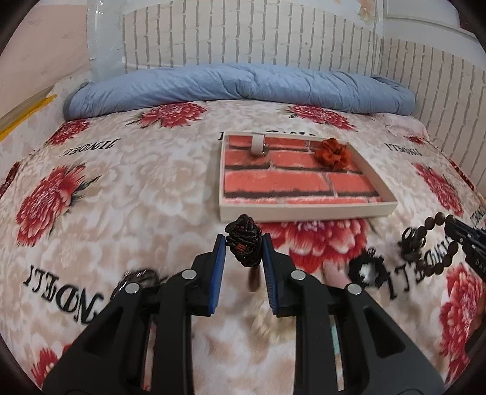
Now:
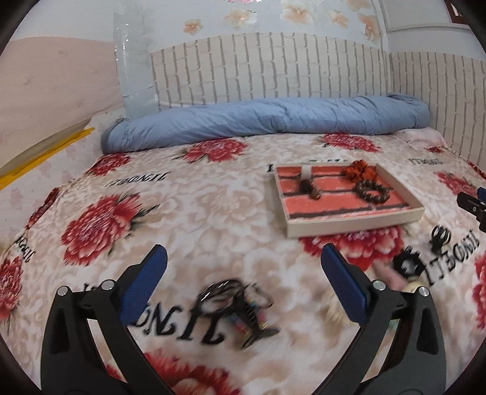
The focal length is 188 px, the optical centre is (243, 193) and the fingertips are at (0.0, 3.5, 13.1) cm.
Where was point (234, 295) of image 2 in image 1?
[147, 288]
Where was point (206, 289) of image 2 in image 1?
[124, 277]
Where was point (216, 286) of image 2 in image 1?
[134, 275]
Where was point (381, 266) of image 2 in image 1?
[334, 268]
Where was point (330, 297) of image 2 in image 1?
[259, 303]
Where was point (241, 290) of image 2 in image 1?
[156, 282]
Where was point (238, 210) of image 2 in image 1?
[174, 183]
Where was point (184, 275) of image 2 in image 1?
[109, 258]
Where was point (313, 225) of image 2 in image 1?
[252, 209]
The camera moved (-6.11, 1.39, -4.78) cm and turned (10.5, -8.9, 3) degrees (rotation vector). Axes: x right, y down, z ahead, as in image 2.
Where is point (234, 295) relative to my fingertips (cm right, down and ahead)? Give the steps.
In image 1: (147, 288)
Lens distortion: too large to triangulate
Depth ≈ 20.5 cm
Right of the camera ≈ -1.0 cm
Down from the camera ≈ 12.3 cm
From the fingertips = (right, down, depth) - fingertips = (-1.0, 12.3, 20.5) - (0.0, 3.5, 13.1) = (-1.0, 8.8, 7.4) cm
Is that point where the fingertips would close? no
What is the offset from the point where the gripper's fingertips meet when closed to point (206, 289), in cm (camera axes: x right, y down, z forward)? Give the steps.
In image 1: (124, 277)
Lens distortion: too large to triangulate
Depth ≈ 22.3 cm
Right of the camera ≈ -4.8 cm
Down from the camera ≈ 12.6 cm
From the fingertips = (right, down, depth) - fingertips = (-4.8, 12.6, 22.3) - (0.0, 3.5, 13.1) = (-4.8, 9.1, 9.2) cm
Is that point where the fingertips would close? no
